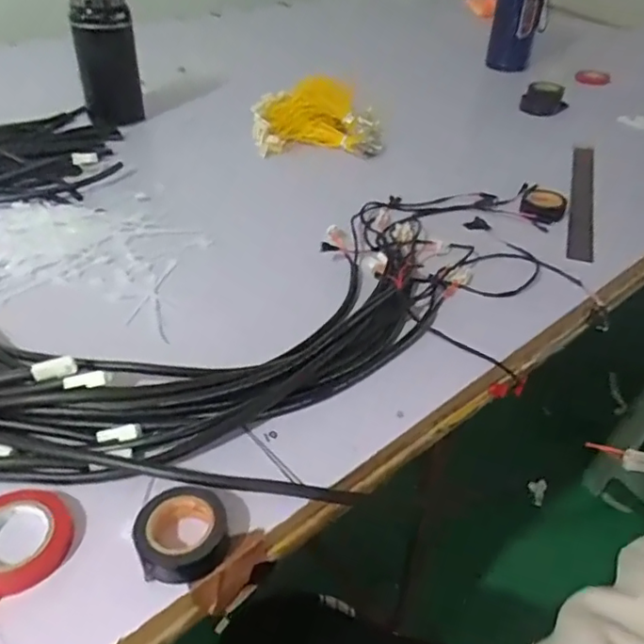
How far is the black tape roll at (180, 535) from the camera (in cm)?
32.8
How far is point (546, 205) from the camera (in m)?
0.628
